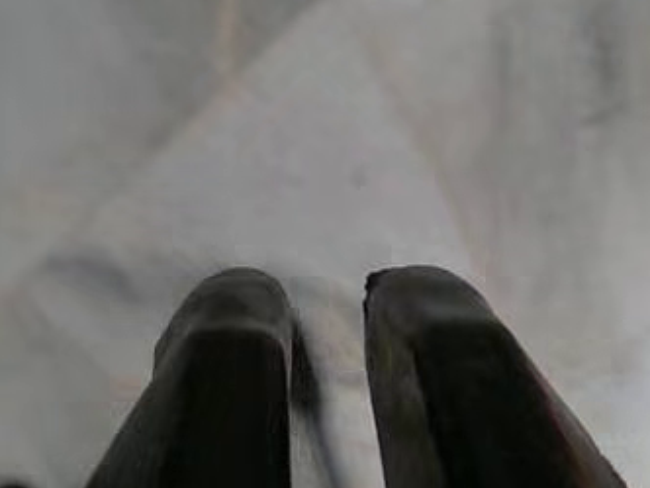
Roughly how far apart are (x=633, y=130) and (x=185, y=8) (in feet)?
1.221

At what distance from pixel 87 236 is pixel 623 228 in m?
0.428

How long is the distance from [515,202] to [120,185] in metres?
0.318

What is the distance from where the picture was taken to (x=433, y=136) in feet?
2.092

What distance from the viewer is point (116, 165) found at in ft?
2.118

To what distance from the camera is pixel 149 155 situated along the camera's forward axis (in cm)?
64.5

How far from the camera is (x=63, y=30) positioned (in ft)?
2.140

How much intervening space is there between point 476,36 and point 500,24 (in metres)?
0.021

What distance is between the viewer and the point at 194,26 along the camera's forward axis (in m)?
0.647

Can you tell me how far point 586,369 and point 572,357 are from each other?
0.046ft

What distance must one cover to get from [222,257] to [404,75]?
20.7 cm

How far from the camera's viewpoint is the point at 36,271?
64.5cm

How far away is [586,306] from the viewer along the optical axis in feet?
2.069

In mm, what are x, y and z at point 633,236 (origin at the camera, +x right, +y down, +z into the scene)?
(241, -6, 630)

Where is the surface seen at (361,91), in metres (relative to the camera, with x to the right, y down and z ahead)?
(0.029, -0.123, 0.640)

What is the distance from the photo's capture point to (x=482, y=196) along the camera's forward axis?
0.635 m

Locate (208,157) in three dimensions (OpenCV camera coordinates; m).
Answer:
(-0.095, -0.070, 0.643)

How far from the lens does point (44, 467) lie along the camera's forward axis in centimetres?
64.2
